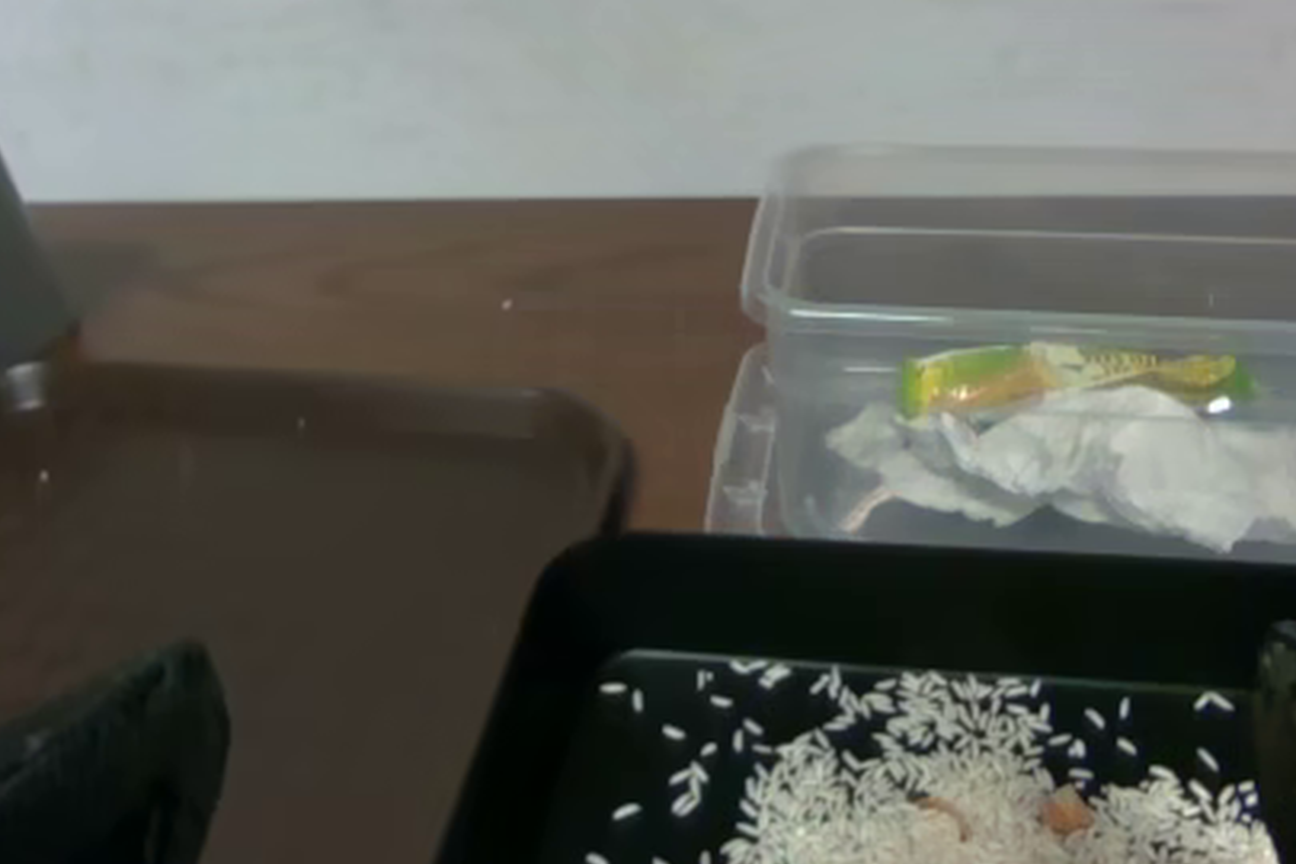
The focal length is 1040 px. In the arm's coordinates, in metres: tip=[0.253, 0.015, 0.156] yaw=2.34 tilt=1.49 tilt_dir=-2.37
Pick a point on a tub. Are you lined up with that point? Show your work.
Tub: pixel (1236, 382)
Going straight down, the gripper lands: below the image
Error right in the image ≈ 0.185 m
Error up in the image ≈ 0.260 m
Image right, in the arm's axes = (cos(yaw), sin(yaw)) = (cos(2.34), sin(2.34)) = (-0.696, 0.718)
Image up, in the arm's axes = (-sin(yaw), cos(yaw)) = (-0.718, -0.696)
Move = error right * image right + error up * image up = 0.185 * (-0.696, 0.718) + 0.260 * (-0.718, -0.696) = (-0.315, -0.048) m
New position = tip + move = (0.253, 0.015) + (-0.315, -0.048) = (-0.062, -0.033) m
Distance to move = sqrt((-0.315)^2 + (-0.048)^2) = 0.319 m
Lined up (within 0.02 m)? 0.319 >= 0.02, so no
